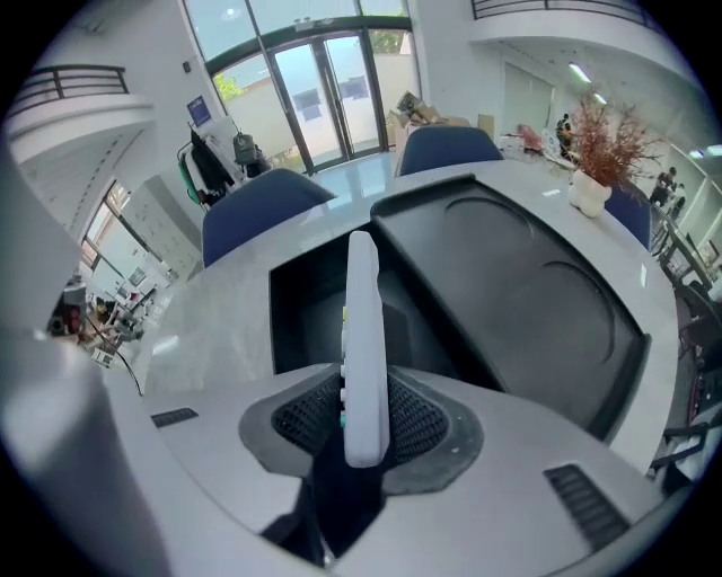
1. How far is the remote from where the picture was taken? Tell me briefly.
I'd estimate 96 mm.
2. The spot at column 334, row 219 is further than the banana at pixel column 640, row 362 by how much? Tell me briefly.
I can't see the banana here.
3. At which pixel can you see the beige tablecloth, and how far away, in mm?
The camera can't see the beige tablecloth from here.
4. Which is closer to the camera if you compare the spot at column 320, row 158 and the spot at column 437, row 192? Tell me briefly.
The spot at column 437, row 192 is nearer the lens.
